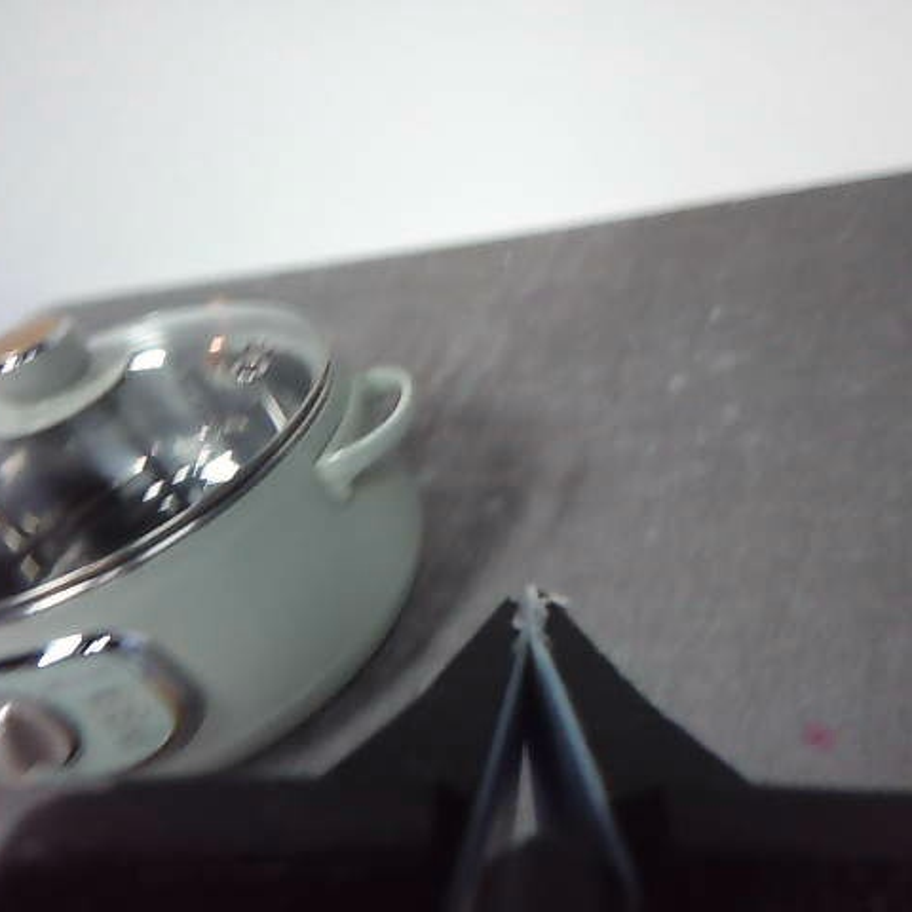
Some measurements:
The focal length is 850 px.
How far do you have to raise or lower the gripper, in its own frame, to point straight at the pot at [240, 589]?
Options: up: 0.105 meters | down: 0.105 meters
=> down: 0.105 meters
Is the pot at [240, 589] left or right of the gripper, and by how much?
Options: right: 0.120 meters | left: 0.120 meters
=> left: 0.120 meters
